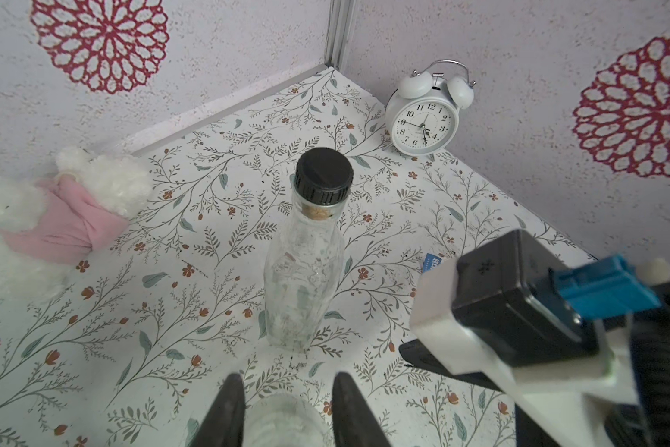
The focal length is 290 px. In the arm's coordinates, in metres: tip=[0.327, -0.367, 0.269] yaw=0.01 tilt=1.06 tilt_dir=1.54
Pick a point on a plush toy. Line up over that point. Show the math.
Plush toy: pixel (32, 229)
Where the gripper would land: (277, 417)
Error right in the picture ≈ -0.248 m
Error up in the picture ≈ 0.145 m
Picture right, in the arm's axes = (cos(yaw), sin(yaw)) = (cos(0.01), sin(0.01)) = (1.000, 0.010)
Picture up, in the arm's axes = (-sin(yaw), cos(yaw)) = (-0.010, 1.000)
Move = error right × picture right + error up × picture up = -0.248 × (1.000, 0.010) + 0.145 × (-0.010, 1.000) = (-0.249, 0.143) m
Target = tip + move = (0.327, -0.367) + (-0.249, 0.143) = (0.078, -0.224) m
Length of the move = √((-0.249)² + 0.143²) = 0.287 m
Already lined up (within 0.02 m)? 0.287 ≥ 0.02, so no
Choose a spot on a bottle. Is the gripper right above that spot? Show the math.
Bottle: pixel (302, 268)
Where the gripper would land: (277, 417)
Error right in the picture ≈ 0.012 m
Error up in the picture ≈ 0.074 m
Picture right, in the arm's axes = (cos(yaw), sin(yaw)) = (cos(0.01), sin(0.01)) = (1.000, 0.010)
Picture up, in the arm's axes = (-sin(yaw), cos(yaw)) = (-0.010, 1.000)
Move = error right × picture right + error up × picture up = 0.012 × (1.000, 0.010) + 0.074 × (-0.010, 1.000) = (0.011, 0.074) m
Target = tip + move = (0.327, -0.367) + (0.011, 0.074) = (0.338, -0.293) m
Length of the move = √(0.011² + 0.074²) = 0.075 m
Lined up (within 0.02 m)? 0.075 ≥ 0.02, so no
